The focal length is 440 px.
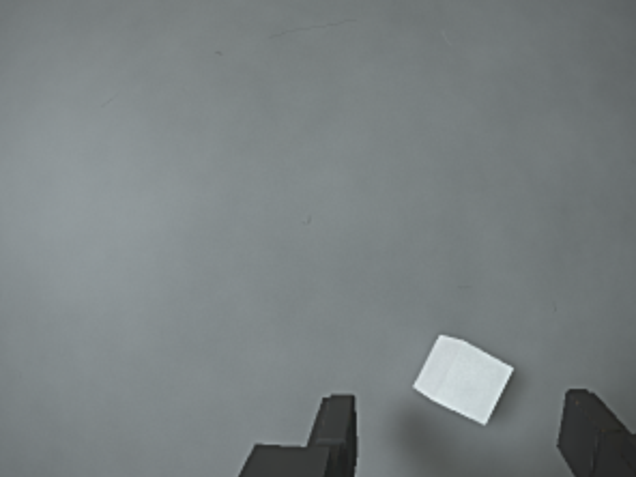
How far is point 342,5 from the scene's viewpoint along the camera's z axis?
7.74 inches

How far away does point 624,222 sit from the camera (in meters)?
0.199

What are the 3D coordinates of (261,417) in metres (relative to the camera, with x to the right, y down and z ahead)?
(-0.025, 0.073, 0.172)

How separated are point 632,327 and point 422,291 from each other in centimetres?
12.7

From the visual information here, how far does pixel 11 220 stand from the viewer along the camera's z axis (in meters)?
0.171

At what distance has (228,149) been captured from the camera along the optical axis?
184mm

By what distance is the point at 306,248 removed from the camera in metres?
0.182

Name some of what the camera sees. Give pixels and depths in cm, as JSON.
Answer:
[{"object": "block", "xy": [463, 379], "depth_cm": 15.6}]

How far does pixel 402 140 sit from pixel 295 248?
6.7cm

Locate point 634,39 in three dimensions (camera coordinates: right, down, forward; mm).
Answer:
(195, -139, 217)

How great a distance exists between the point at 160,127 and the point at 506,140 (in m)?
0.158

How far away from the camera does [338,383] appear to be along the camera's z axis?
0.176 meters

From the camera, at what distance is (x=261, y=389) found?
0.569ft

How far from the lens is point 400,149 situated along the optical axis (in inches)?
7.50

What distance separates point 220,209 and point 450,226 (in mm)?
98
